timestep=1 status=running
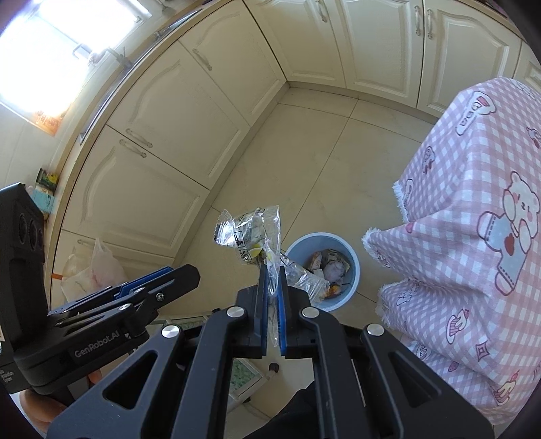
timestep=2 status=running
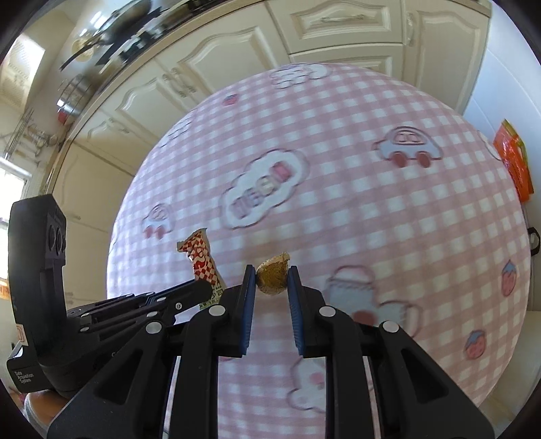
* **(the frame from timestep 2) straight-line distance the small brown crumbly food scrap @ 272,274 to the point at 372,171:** 12.1cm.
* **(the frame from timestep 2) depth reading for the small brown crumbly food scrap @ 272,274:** 12.5cm.
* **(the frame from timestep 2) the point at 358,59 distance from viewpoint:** 49.8cm.
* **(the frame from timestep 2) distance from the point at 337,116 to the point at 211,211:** 16.4cm.
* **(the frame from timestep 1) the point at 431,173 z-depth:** 26.8cm.
